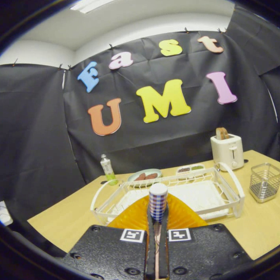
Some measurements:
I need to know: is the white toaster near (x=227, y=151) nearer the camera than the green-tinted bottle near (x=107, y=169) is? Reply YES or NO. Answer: YES
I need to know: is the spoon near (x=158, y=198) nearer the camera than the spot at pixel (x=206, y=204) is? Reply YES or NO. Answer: YES
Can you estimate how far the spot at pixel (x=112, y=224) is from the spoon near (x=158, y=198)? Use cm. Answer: ~4.6cm
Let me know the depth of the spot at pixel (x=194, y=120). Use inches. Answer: ~31.6in
